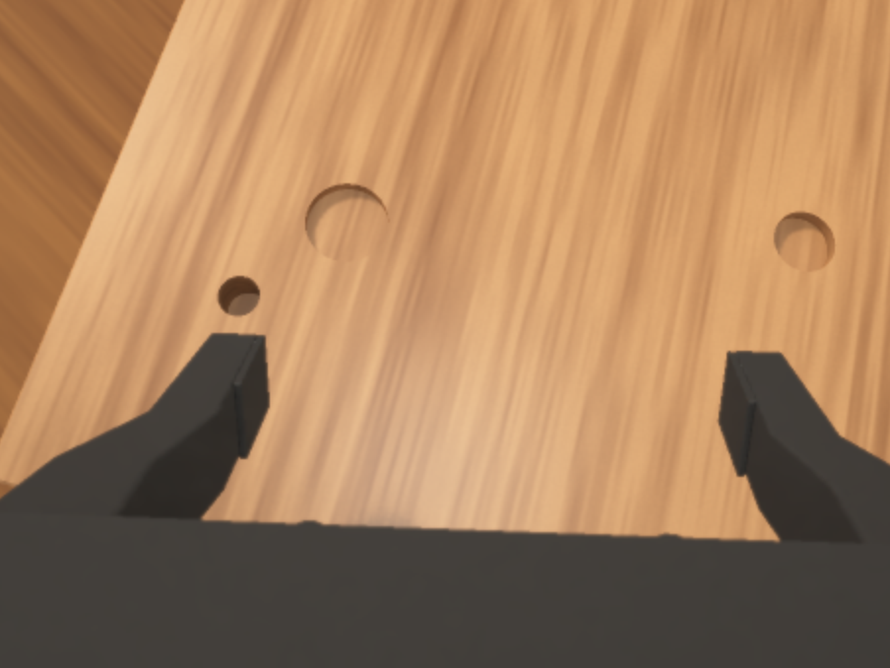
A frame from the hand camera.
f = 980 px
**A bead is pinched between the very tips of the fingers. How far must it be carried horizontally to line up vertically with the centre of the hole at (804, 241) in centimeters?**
7.6 centimetres.

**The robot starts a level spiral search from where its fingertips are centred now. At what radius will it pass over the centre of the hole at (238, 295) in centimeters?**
5.0 centimetres.

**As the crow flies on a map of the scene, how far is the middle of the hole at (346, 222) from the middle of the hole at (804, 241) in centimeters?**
9.3 centimetres.

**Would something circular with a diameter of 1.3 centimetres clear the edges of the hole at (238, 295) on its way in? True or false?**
False.

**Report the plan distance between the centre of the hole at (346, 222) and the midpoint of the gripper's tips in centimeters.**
4.5 centimetres.

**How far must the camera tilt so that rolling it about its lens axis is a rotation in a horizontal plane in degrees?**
13 degrees.

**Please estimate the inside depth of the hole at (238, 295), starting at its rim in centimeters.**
1.2 centimetres.

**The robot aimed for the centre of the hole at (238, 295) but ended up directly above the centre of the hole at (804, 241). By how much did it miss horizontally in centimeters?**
11.3 centimetres.

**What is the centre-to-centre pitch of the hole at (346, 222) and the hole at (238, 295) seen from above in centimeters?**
2.5 centimetres.

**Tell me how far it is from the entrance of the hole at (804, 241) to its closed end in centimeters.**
0.4 centimetres.

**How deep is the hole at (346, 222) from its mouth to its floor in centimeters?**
0.3 centimetres.

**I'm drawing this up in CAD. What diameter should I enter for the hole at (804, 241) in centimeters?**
1.3 centimetres.

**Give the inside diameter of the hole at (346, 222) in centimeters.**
1.6 centimetres.

